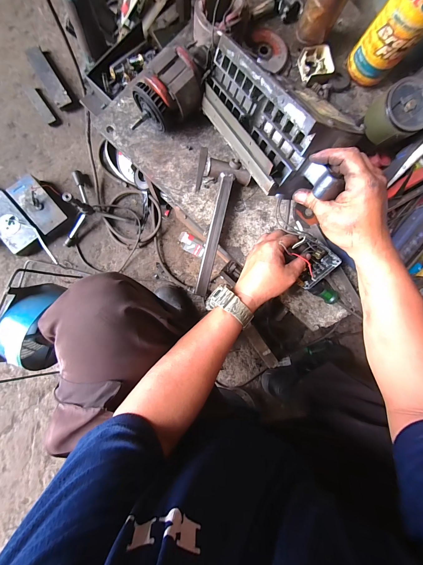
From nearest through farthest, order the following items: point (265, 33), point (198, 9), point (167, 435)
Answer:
point (167, 435), point (198, 9), point (265, 33)

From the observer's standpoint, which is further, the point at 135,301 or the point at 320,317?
the point at 320,317

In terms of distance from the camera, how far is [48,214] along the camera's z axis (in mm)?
684

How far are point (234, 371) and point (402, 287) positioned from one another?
0.60 meters

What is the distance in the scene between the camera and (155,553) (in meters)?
0.16

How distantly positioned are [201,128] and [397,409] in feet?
1.84

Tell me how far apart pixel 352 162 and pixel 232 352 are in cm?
64.2

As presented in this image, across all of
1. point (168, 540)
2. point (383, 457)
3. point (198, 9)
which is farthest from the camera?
point (198, 9)

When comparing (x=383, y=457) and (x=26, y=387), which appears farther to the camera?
(x=26, y=387)

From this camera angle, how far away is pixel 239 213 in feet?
1.60

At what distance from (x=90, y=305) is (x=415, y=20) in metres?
0.63

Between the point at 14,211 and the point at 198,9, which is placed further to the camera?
the point at 14,211

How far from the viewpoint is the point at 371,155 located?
0.48 m

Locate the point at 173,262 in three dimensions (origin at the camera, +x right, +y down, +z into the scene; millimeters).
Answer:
(-121, -64, 771)

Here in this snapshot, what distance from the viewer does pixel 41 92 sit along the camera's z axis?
2.299 ft

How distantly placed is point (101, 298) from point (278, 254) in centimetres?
25.2

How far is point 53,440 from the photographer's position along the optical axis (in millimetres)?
315

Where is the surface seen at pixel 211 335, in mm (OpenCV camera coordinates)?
(0, 74, 339)

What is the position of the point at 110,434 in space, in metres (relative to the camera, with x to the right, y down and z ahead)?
(-0.108, 0.162, 0.257)

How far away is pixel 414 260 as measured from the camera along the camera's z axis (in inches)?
18.05

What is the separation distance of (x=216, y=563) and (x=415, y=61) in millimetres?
866

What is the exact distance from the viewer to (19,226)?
0.68 metres

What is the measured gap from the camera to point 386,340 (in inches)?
12.22
